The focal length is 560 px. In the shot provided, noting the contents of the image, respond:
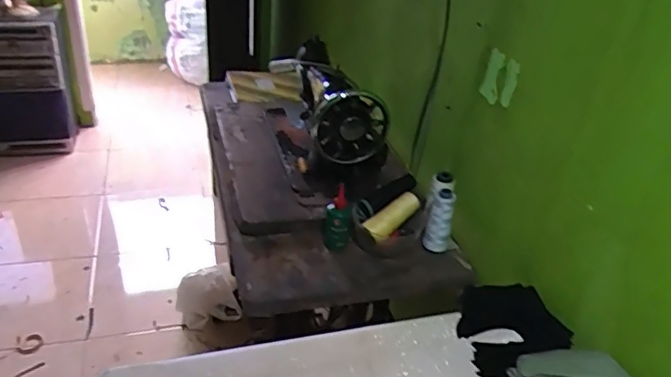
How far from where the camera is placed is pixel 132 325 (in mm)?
1792

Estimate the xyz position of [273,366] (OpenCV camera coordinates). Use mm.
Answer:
(-80, 230, 725)

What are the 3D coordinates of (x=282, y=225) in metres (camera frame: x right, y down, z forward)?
(-0.094, 0.067, 1.003)

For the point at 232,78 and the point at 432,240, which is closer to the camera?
the point at 432,240

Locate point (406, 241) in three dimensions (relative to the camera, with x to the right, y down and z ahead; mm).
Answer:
(120, 90, 946)

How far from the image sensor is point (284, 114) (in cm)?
136.0

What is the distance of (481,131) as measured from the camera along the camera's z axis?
102.1 centimetres

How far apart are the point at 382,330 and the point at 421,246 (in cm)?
20.7

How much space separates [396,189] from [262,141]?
361 millimetres

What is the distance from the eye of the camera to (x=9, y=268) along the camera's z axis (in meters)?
2.02

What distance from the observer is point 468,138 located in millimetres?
1060

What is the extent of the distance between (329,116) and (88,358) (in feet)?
4.01

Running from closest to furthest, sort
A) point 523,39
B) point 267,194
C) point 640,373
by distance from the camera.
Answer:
point 640,373 → point 523,39 → point 267,194

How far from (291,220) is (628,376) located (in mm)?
574

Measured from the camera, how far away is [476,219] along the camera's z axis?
105.7cm

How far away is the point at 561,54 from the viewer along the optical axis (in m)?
0.80

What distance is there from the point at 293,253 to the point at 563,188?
0.44m

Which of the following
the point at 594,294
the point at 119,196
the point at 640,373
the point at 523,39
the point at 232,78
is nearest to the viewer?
the point at 640,373

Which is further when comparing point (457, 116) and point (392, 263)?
point (457, 116)

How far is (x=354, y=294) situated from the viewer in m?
0.89

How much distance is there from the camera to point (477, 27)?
100.7cm

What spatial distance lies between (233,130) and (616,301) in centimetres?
89.1
